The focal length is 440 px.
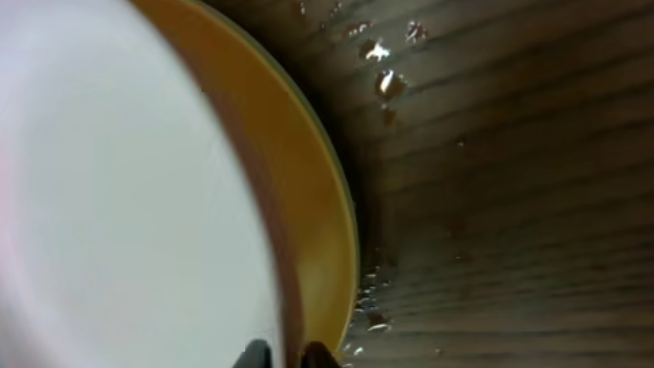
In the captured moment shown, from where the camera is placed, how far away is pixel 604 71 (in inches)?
5.13

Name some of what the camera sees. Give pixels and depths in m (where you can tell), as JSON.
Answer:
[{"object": "table", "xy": [532, 234], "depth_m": 0.149}, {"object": "white plate", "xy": [87, 234]}, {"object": "yellow-green plate", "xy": [309, 206]}]

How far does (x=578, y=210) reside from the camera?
0.143m

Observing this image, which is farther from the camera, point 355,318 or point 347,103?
point 355,318

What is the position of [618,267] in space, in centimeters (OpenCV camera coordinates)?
(9.1, 2.6, 14.5)

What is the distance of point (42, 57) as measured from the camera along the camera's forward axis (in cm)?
14.1

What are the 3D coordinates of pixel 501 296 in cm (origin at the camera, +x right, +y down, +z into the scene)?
(6.1, 4.0, 15.8)

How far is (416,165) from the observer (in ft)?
0.497

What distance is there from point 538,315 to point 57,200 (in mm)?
191

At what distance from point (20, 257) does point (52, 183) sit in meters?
0.046

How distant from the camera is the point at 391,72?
0.473 feet

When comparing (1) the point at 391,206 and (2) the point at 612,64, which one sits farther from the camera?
(1) the point at 391,206

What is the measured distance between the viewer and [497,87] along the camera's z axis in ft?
0.453

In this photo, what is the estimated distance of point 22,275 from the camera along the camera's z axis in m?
0.187

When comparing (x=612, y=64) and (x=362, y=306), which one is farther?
(x=362, y=306)

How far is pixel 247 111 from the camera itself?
130 millimetres

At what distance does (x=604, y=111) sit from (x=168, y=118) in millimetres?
132

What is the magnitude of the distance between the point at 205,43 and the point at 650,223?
14.2 centimetres
